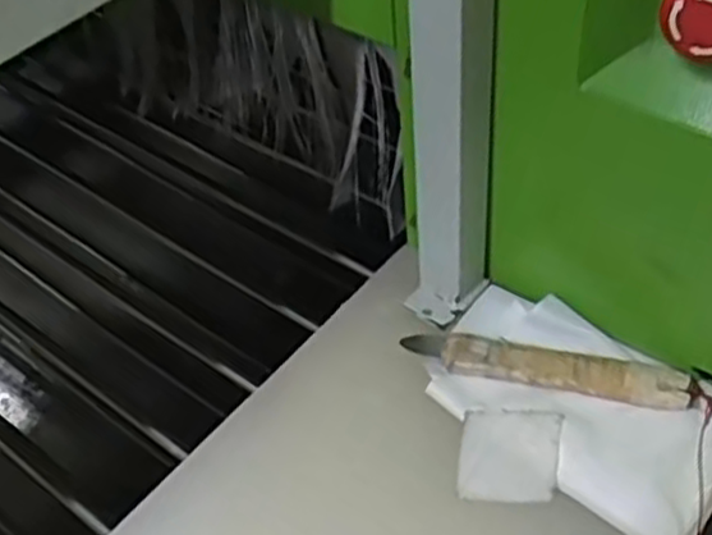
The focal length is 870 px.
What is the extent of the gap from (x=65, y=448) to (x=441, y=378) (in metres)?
0.489

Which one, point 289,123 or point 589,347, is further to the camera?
point 289,123

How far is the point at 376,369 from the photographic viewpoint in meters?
0.514

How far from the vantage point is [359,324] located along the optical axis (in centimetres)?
54.6

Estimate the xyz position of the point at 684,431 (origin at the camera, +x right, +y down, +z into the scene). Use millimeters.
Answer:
(177, 88, 466)

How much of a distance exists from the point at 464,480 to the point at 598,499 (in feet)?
0.227

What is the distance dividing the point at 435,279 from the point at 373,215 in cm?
8.9

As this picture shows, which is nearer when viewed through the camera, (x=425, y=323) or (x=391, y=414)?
(x=391, y=414)

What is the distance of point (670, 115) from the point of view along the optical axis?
15.37 inches

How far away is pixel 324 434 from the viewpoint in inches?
18.91

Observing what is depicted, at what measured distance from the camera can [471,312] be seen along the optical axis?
536 mm

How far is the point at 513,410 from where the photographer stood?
18.79 inches

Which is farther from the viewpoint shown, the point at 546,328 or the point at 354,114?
the point at 354,114

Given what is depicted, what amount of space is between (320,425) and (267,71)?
0.247m

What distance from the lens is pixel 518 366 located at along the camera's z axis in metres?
0.497

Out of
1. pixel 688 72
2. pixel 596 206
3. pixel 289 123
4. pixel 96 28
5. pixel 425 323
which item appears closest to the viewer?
pixel 688 72

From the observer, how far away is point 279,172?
0.641 metres

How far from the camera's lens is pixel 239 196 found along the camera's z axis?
703 mm

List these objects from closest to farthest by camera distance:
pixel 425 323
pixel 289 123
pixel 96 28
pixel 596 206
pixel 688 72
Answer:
pixel 688 72 < pixel 596 206 < pixel 425 323 < pixel 289 123 < pixel 96 28

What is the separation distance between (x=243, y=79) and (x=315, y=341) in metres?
0.196

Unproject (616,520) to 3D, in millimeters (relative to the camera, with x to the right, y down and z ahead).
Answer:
(132, 128, 439)

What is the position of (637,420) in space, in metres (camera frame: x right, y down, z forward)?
(0.153, 0.083, 0.472)

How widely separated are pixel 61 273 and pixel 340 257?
404 mm
